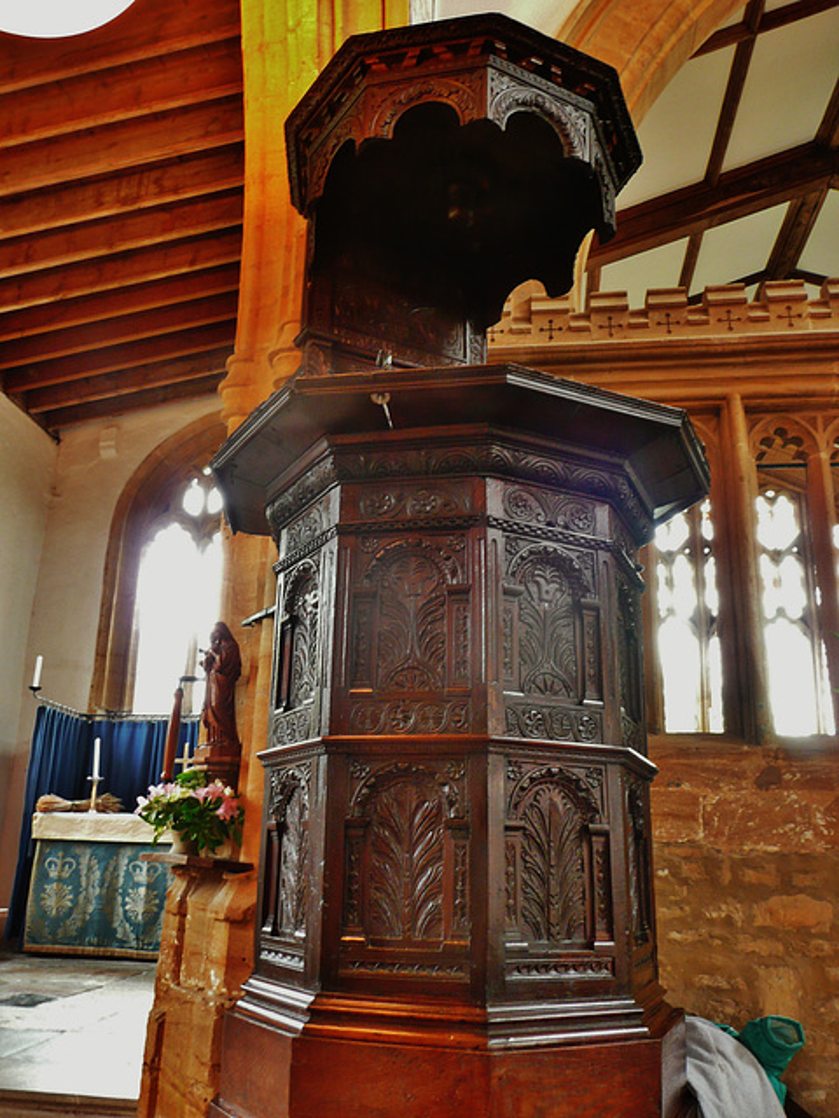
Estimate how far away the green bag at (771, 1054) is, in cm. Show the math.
Endpoints: (717, 1023), (784, 1106)
Actual span ~ 35.5 cm
Span in the image = sqrt((784 - 717)**2 + (1106 - 1023)**2) = 107 px
Focal length ~ 950 px
Depth = focal length * actual span / span in the image = 950 * 35.5 / 107 = 315.2 cm
